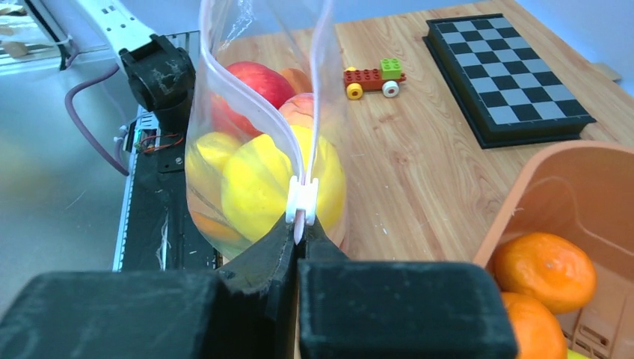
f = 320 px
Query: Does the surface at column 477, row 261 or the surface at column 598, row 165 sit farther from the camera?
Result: the surface at column 598, row 165
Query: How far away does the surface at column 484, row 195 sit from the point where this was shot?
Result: 44.3cm
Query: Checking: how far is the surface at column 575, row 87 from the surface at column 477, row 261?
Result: 54.2cm
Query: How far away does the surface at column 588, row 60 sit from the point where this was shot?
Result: 60.8cm
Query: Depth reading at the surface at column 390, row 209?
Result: 43.7cm
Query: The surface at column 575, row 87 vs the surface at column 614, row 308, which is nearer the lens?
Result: the surface at column 614, row 308
